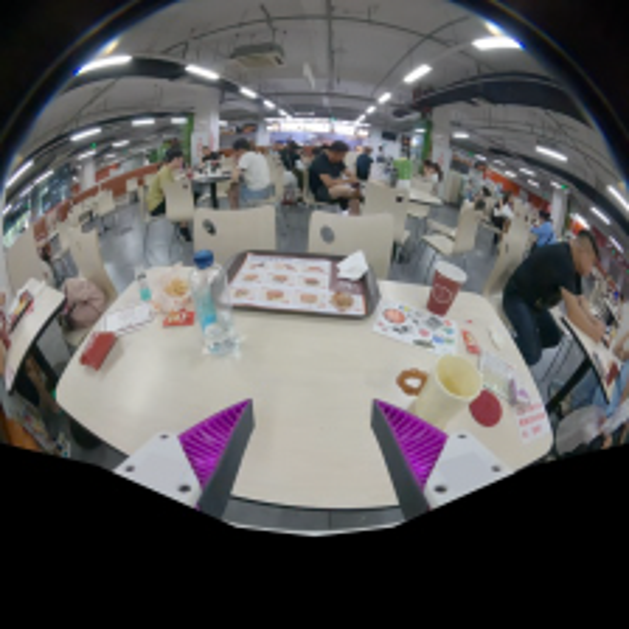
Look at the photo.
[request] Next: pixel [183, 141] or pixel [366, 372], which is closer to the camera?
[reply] pixel [366, 372]
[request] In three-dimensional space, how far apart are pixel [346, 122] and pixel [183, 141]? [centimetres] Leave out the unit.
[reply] 465.9
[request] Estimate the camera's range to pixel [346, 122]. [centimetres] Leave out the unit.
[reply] 543.0
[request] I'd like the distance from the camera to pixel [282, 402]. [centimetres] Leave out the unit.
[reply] 38.7
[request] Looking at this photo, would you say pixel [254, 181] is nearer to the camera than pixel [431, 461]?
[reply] Nope.
